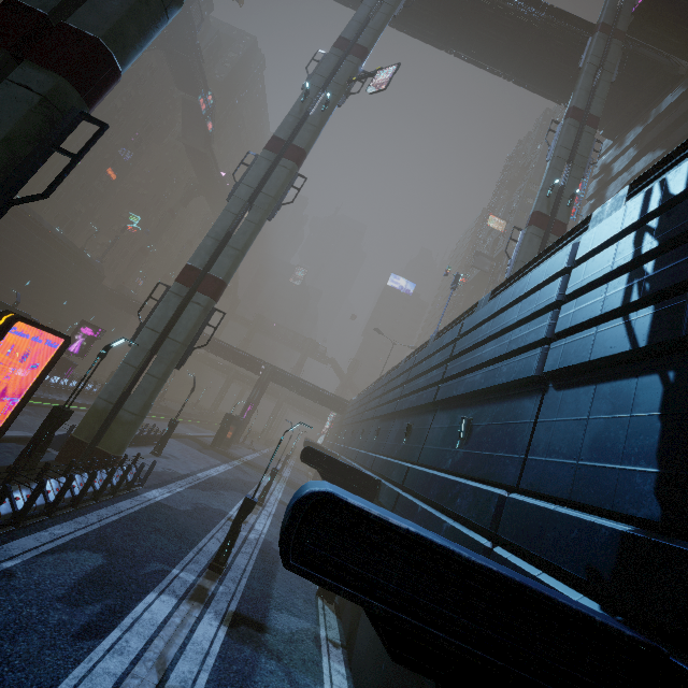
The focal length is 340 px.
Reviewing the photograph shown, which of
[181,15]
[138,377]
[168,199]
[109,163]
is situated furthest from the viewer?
[168,199]

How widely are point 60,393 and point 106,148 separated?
4360 cm

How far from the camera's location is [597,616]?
3105 millimetres

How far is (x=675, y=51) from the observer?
2608cm

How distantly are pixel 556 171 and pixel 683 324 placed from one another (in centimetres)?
2133

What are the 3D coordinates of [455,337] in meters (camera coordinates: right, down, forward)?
(4.50, -0.28, 13.91)

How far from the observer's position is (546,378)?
23.3ft

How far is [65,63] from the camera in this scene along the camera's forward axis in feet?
20.8

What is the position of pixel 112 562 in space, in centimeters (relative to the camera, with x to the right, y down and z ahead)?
(-642, 606, 953)

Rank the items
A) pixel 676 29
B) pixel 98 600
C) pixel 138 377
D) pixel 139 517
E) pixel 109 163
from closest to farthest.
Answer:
pixel 98 600
pixel 139 517
pixel 138 377
pixel 676 29
pixel 109 163

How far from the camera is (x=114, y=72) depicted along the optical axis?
6.97 meters

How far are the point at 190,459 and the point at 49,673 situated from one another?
72.0ft

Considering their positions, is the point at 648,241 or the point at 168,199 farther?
the point at 168,199

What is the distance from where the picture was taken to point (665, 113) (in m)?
28.9

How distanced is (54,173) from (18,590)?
189 feet

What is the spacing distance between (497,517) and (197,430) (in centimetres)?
5466

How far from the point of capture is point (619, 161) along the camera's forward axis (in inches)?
1248

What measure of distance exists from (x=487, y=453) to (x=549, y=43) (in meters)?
36.3

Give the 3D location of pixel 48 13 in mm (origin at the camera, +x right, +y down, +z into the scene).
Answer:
(-5700, -6385, 6645)

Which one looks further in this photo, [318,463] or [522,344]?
[318,463]

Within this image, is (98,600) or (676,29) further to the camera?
(676,29)

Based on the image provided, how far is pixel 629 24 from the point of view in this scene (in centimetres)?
2588

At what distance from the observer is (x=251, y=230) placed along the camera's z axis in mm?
17797
